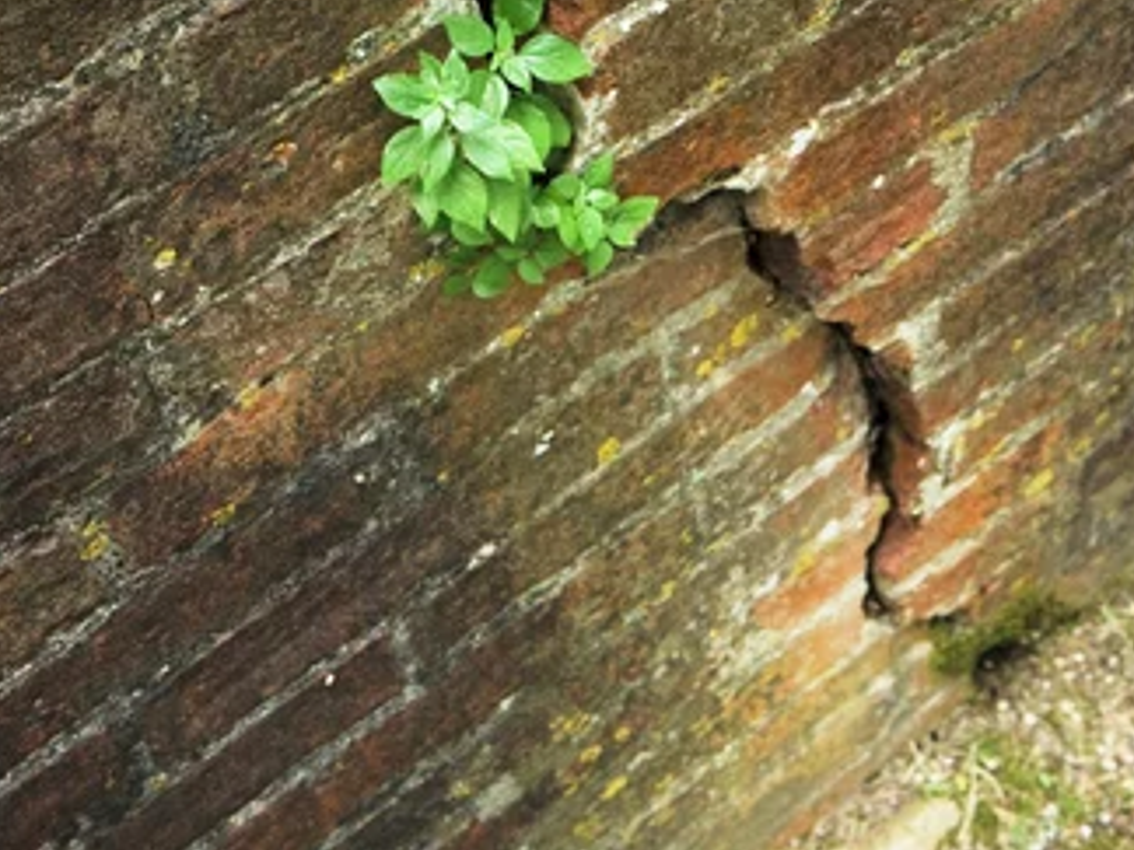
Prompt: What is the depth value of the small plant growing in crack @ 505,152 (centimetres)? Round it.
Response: Roughly 90 centimetres.

